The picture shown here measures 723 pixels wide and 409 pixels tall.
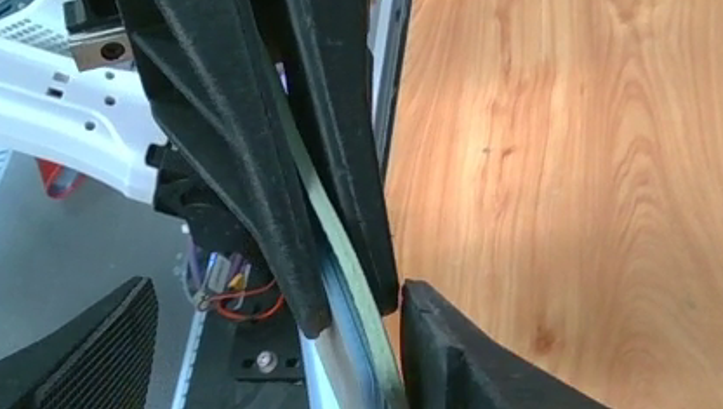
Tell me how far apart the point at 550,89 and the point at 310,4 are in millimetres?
388

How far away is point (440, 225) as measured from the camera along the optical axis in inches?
19.14

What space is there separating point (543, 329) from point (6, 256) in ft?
1.749

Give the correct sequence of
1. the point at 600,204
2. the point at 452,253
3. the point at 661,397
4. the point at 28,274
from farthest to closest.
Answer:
the point at 28,274 > the point at 452,253 > the point at 600,204 > the point at 661,397

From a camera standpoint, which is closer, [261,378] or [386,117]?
[261,378]

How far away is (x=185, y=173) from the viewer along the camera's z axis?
39.8 centimetres

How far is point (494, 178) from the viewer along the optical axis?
1.588 feet

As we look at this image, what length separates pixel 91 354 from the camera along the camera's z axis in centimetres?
10.2

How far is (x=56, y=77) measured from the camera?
0.408 metres

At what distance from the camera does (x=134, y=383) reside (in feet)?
0.422

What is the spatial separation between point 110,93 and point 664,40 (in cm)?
33.7

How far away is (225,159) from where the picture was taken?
17.2cm

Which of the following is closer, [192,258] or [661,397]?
[661,397]

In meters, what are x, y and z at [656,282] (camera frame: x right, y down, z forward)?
(0.153, 0.041, 0.403)

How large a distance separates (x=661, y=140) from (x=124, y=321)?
1.276ft

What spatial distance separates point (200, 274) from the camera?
557 mm

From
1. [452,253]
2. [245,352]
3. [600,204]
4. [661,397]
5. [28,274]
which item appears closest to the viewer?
[661,397]

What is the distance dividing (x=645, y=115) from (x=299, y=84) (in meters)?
0.362

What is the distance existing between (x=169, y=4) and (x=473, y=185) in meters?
0.377

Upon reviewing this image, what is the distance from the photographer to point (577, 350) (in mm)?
404

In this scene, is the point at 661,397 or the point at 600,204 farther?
the point at 600,204

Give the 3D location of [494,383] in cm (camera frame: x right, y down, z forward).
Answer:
(1.6, 2.2, 9.2)

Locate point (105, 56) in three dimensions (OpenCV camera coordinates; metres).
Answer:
(-0.064, -0.037, 0.182)
